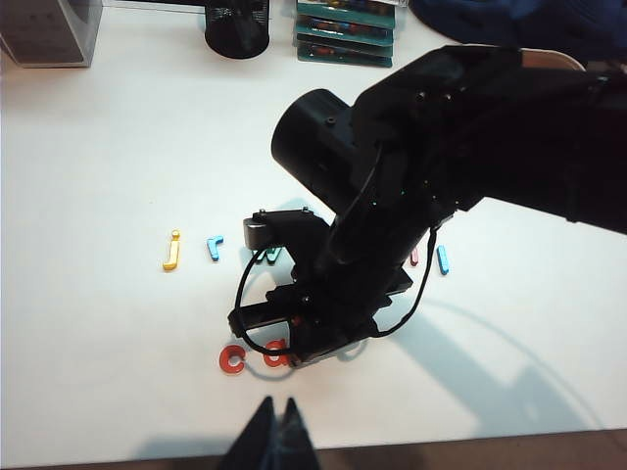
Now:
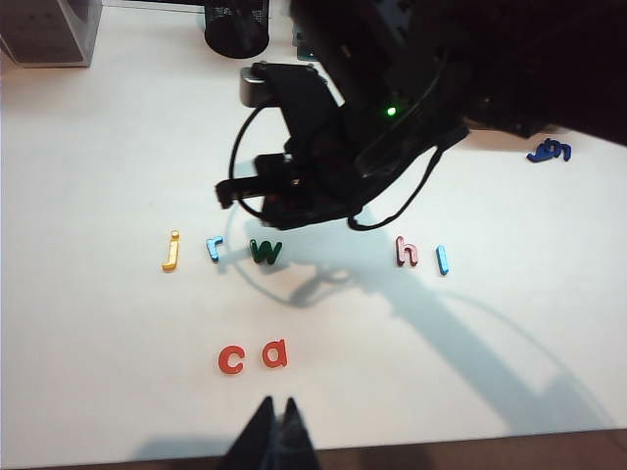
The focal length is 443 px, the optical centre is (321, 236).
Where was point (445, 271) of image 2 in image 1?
[445, 271]
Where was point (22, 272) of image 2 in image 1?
[22, 272]
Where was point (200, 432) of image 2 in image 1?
[200, 432]
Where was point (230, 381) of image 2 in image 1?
[231, 380]
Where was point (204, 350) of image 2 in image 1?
[204, 349]
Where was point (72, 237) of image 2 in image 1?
[73, 237]
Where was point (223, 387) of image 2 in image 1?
[224, 386]
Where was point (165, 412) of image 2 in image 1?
[165, 412]
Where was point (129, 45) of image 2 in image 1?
[130, 45]
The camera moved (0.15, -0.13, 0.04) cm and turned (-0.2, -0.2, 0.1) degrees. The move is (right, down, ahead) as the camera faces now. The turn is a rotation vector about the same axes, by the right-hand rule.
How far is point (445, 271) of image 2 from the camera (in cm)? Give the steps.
Same point in image 1: (445, 271)
Lens distortion: small
Corrected for the turn = (445, 271) rotated by (0.2, 0.2, -0.1) degrees = (447, 269)
Shift in x = 447 - 445 = 2 px, too small to triangulate
Estimated depth ~ 45.7 cm
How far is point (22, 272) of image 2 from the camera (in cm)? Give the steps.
Same point in image 1: (22, 272)
Lens distortion: small
Corrected for the turn = (22, 272) rotated by (0.2, 0.2, -0.1) degrees = (24, 271)
Shift in x = 24 - 22 = 2 px, too small to triangulate
Estimated depth ~ 40.2 cm
